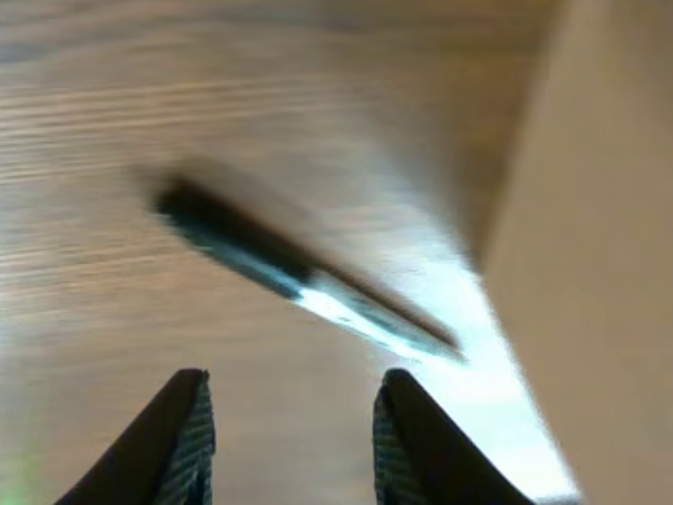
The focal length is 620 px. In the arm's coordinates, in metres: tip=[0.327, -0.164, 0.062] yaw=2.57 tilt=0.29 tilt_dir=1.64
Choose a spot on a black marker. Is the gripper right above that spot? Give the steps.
Black marker: at (213, 224)
Where the gripper would land: (251, 136)
Error right in the picture ≈ -0.011 m
Error up in the picture ≈ -0.026 m
Picture right, in the arm's axes = (cos(yaw), sin(yaw)) = (cos(2.57), sin(2.57)) = (-0.841, 0.541)
Picture up, in the arm's axes = (-sin(yaw), cos(yaw)) = (-0.541, -0.841)
Move = error right · picture right + error up · picture up = -0.011 · (-0.841, 0.541) + (-0.026) · (-0.541, -0.841) = (0.023, 0.016) m
New position = tip + move = (0.327, -0.164) + (0.023, 0.016) = (0.350, -0.148) m
Length of the move = √(0.023² + 0.016²) = 0.028 m
Lined up (within 0.02 m)? 0.028 ≥ 0.02, so no
